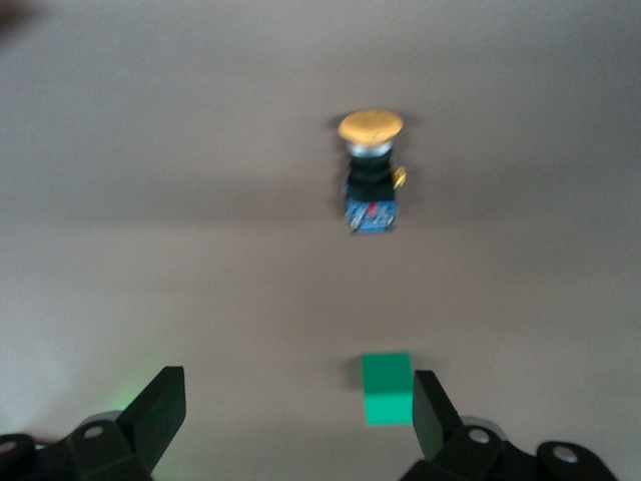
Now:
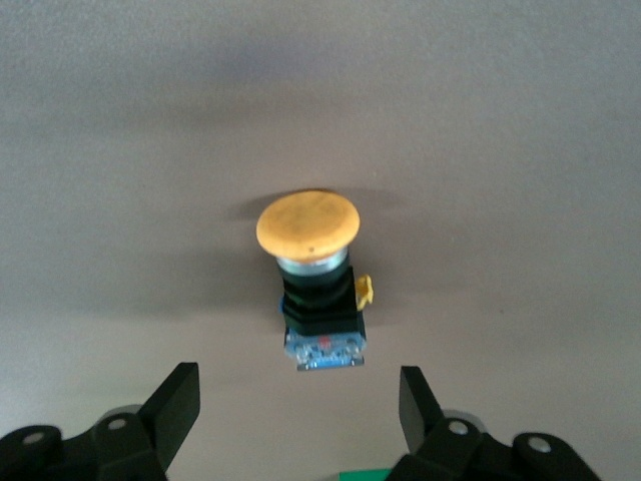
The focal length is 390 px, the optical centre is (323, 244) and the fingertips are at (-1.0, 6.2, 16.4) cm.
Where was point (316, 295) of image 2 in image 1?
[370, 171]
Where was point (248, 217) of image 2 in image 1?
[330, 127]
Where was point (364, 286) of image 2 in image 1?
[398, 174]
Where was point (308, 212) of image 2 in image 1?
[371, 119]
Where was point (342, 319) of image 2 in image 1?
[385, 190]
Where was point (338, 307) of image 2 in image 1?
[383, 182]
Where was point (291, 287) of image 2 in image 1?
[356, 166]
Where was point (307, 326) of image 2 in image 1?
[363, 193]
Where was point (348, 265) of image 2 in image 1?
[391, 155]
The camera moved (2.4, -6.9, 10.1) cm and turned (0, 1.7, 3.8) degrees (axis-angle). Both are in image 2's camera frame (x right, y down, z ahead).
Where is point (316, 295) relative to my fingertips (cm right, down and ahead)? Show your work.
In image 1: (370, 171)
Lens distortion: small
Corrected for the turn = (370, 171) rotated by (0, -1.7, -3.8) degrees = (353, 169)
Parallax in y = 169 − 295 = -126 px
Pixels from centre = 169 − 244 = -75 px
Depth = (focal length × move down − pixels from centre × move ahead) / parallax = (390 × (-6.9) − (-75) × 10.1) / (-126) = (-2691 − (-757.5)) / (-126) = -1933.5 / (-126) = 15.3 cm
Right of the camera = (x − centre x) × depth / focal length = (316 − 323) × 15.3 / 390 = -0.3 cm
Down from the camera = (y − centre y) × depth / focal length = (295 − 244) × 15.3 / 390 = 2.0 cm
Offset = (right, down, depth) − fingertips = (-0.3, 2.0, 15.3) − (-1.0, 6.2, 16.4) = (0.7, -4.2, -1.1) cm
Is that point where the fingertips would close? no
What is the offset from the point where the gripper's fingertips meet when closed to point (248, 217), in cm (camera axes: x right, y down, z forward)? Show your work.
In image 1: (330, 127)
Lens distortion: small
Corrected for the turn = (330, 127) rotated by (0, -1.7, -3.8) degrees = (311, 127)
Parallax in y = 127 − 217 = -90 px
Pixels from centre = 127 − 244 = -117 px
Depth = (focal length × move down − pixels from centre × move ahead) / parallax = (390 × (-6.9) − (-117) × 10.1) / (-90) = (-2691 − (-1181.7)) / (-90) = -1509.3 / (-90) = 16.8 cm
Right of the camera = (x − centre x) × depth / focal length = (248 − 323) × 16.8 / 390 = -3.2 cm
Down from the camera = (y − centre y) × depth / focal length = (217 − 244) × 16.8 / 390 = -1.2 cm
Offset = (right, down, depth) − fingertips = (-3.2, -1.2, 16.8) − (-1.0, 6.2, 16.4) = (-2.2, -7.4, 0.4) cm
Is that point where the fingertips would close? no
